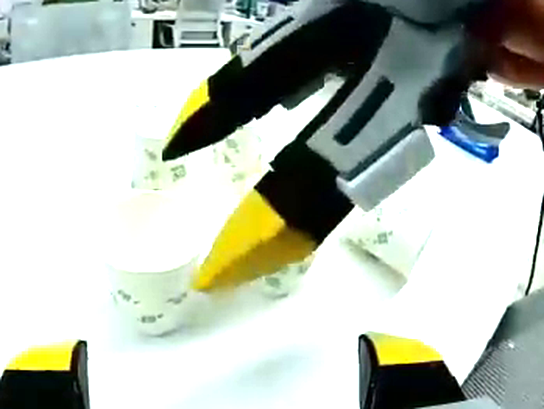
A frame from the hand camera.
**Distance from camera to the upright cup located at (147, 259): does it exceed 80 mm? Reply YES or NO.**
YES.

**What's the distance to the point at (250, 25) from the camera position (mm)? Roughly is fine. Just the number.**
3087

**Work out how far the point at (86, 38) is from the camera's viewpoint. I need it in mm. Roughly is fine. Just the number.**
877

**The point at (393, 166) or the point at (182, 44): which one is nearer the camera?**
point at (393, 166)

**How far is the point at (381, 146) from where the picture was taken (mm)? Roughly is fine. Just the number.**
98

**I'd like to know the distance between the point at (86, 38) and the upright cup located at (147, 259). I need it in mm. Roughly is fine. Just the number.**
1060

